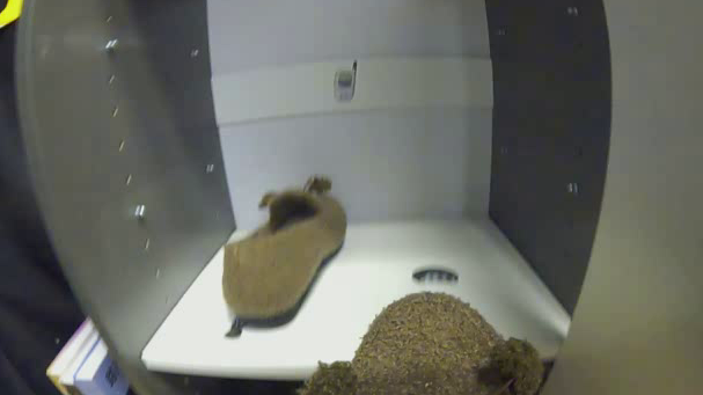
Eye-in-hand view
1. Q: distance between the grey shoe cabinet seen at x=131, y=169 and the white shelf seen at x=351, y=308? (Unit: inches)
Best guess: 8.9 inches.
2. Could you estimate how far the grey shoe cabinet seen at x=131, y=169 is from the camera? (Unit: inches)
Approximately 10.9 inches.
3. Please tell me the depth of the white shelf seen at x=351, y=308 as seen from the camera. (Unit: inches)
I'd estimate 11.6 inches.
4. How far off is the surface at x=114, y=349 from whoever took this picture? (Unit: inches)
8.7 inches or so.
